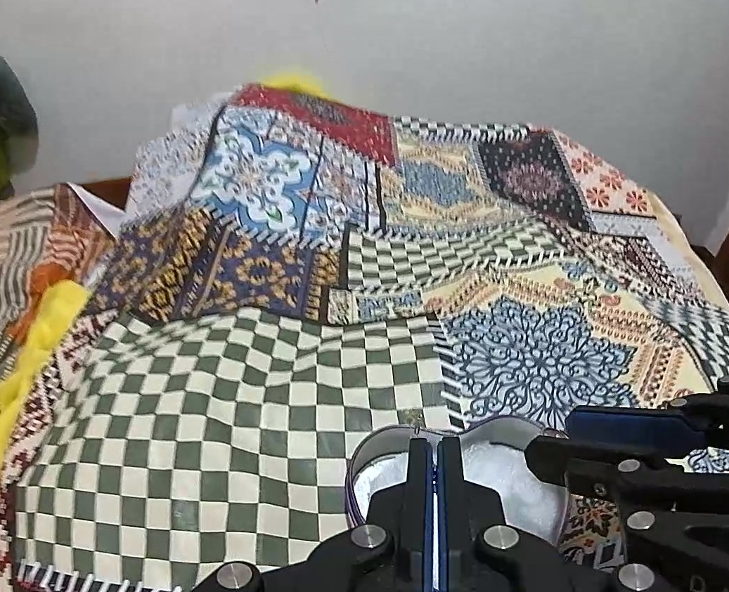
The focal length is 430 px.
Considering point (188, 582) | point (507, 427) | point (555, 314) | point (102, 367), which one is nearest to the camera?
point (188, 582)

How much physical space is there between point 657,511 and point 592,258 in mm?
373

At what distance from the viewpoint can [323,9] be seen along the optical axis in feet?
3.475

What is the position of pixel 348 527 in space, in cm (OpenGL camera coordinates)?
(-1.1, -10.8, -18.2)

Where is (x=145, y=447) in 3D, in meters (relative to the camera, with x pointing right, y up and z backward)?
(-0.114, -0.072, -0.190)

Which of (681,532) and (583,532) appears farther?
(583,532)

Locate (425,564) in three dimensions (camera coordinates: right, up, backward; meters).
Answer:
(0.010, -0.050, -0.069)

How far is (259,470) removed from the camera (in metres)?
0.192

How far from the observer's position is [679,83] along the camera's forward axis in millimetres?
1214

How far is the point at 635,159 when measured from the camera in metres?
1.447

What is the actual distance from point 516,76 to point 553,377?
1.317 m

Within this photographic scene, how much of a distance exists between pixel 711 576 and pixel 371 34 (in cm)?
136.6

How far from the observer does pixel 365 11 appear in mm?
1077

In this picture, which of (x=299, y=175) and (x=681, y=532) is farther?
(x=299, y=175)

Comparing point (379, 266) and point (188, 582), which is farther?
point (379, 266)

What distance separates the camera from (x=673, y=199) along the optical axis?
1.583m

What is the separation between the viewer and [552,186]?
613 mm

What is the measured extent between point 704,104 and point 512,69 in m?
0.918

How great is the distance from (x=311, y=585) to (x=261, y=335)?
0.720 ft

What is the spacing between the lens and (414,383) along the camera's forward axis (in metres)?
0.243

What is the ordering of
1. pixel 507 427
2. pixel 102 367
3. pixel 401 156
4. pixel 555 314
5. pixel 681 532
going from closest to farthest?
pixel 681 532
pixel 507 427
pixel 102 367
pixel 555 314
pixel 401 156

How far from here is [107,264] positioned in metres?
0.391

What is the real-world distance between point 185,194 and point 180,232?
0.078 m
